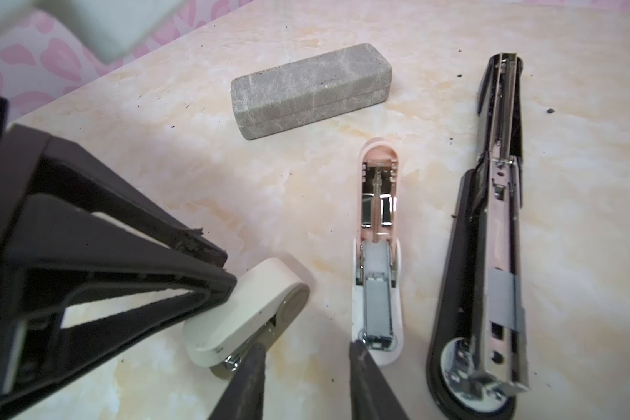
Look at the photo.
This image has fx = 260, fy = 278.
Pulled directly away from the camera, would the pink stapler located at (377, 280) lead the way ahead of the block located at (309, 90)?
No
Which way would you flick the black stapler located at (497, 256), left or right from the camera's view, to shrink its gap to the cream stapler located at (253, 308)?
Left
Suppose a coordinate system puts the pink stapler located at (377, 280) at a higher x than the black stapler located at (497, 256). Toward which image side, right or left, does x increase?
Left
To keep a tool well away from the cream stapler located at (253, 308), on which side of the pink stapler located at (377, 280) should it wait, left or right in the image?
Right
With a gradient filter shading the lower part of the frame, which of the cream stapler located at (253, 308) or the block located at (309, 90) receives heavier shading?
The cream stapler
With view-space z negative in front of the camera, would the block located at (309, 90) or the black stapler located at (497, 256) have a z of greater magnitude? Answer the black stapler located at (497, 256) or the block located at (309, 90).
The block
